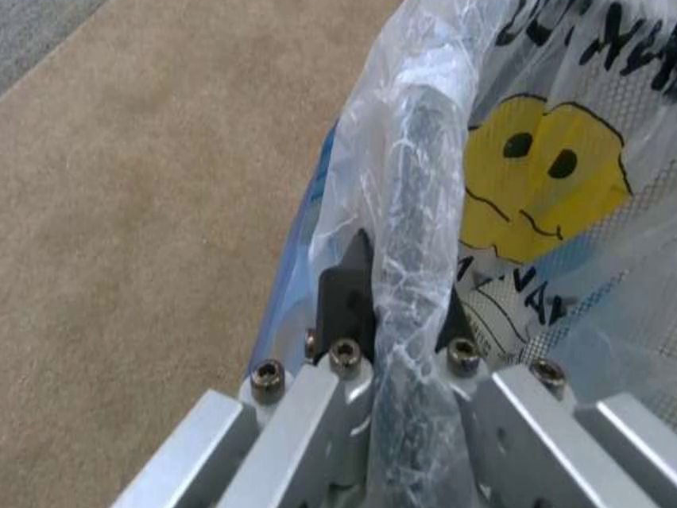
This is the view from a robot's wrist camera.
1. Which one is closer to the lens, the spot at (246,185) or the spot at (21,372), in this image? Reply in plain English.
Comparing the spot at (246,185) with the spot at (21,372), the nearer to the camera is the spot at (21,372).
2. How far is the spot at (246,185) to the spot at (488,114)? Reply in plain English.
The straight-line distance between the spot at (246,185) and the spot at (488,114) is 426mm.
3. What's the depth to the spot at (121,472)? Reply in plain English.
Along the camera's viewing axis, the spot at (121,472) is 373mm out.
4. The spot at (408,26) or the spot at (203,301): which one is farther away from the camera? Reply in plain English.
In terms of distance to the camera, between the spot at (408,26) and the spot at (203,301) the larger belongs to the spot at (203,301).
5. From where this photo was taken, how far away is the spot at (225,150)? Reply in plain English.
The depth at the spot at (225,150) is 574mm.
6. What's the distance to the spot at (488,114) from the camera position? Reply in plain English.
Relative to the camera, the spot at (488,114) sits at a depth of 172mm.
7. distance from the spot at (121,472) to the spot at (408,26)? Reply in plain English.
The estimated distance from the spot at (408,26) to the spot at (121,472) is 403mm.
